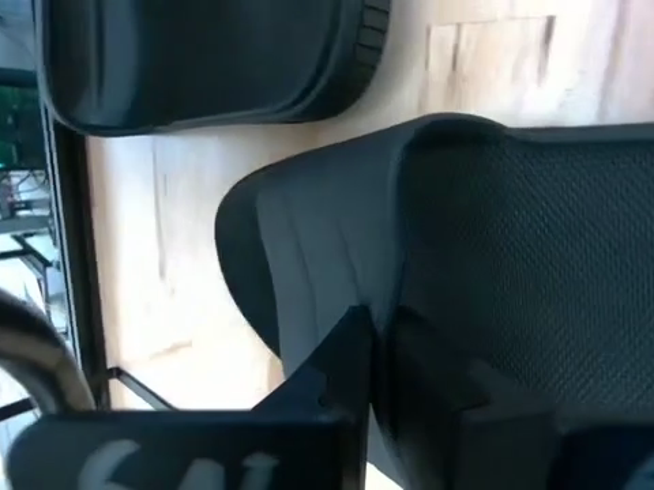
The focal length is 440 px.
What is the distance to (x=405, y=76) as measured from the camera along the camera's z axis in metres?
0.14

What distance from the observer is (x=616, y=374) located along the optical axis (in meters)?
0.11

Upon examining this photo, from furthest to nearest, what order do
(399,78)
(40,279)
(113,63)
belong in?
(40,279), (113,63), (399,78)

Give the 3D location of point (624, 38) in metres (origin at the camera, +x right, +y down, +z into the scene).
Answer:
(0.071, -0.049, 0.103)

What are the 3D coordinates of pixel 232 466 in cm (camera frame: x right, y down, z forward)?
(-0.7, 1.8, 3.5)

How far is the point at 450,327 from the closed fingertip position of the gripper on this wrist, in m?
0.03

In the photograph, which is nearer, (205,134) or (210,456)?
(210,456)

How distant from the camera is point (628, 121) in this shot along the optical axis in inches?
4.14

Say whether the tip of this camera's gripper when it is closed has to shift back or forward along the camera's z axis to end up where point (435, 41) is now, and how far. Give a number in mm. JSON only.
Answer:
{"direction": "forward", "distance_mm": 25}

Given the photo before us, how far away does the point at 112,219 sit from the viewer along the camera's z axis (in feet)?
1.01

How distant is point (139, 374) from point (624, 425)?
0.35 m

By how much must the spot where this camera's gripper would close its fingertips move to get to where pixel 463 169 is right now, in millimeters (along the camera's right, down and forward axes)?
(24, -41, 10)

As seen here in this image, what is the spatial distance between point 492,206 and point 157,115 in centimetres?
15.2

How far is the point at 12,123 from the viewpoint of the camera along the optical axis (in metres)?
2.23

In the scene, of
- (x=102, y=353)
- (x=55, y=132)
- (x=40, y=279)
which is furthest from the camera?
(x=40, y=279)

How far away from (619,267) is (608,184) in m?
0.02

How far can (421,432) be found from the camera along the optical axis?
0.07m

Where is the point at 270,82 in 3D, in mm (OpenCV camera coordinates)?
(-19, -56, 151)

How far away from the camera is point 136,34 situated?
0.19 m

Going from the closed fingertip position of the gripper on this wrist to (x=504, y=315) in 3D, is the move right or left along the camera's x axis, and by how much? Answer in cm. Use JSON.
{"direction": "right", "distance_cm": 3.6}

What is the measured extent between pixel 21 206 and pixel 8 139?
62.3 centimetres

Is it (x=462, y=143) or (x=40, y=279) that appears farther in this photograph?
(x=40, y=279)

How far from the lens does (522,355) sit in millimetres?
119

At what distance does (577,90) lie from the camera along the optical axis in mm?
111

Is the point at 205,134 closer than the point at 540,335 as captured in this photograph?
No

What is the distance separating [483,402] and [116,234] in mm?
301
